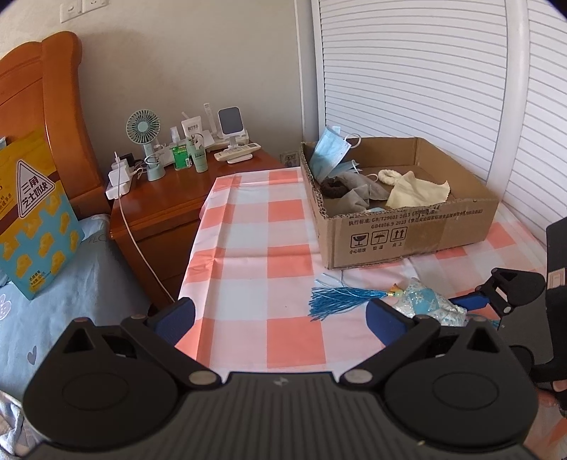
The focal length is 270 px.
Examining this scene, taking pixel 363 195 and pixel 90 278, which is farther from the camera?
pixel 90 278

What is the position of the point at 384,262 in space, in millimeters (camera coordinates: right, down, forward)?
(125, 31, 301)

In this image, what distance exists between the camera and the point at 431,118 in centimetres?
54.3

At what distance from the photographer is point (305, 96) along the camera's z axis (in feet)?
3.108

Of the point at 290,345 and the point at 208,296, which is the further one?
the point at 208,296

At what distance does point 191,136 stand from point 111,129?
0.366 metres

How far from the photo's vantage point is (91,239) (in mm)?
534

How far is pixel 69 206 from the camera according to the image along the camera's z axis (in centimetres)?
47.6

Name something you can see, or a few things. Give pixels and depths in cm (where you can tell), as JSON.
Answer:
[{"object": "wooden nightstand", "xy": [167, 209], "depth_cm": 55.9}, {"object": "snack bag", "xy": [32, 212]}, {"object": "face mask", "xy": [328, 152], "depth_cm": 42.3}, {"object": "box", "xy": [408, 226], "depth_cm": 27.0}, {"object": "yellow cloth", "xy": [418, 193], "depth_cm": 37.2}, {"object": "small fan", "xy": [144, 129], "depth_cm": 62.0}]

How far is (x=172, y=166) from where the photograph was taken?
29.33 inches

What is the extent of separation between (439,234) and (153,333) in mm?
313

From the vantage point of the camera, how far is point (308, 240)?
0.350 m

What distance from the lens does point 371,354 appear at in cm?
21.9

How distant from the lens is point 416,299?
236 mm

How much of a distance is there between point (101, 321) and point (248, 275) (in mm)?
312

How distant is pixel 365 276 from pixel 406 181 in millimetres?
204

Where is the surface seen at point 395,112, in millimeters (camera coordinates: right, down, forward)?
(328, -356, 649)

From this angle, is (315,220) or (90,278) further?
(90,278)
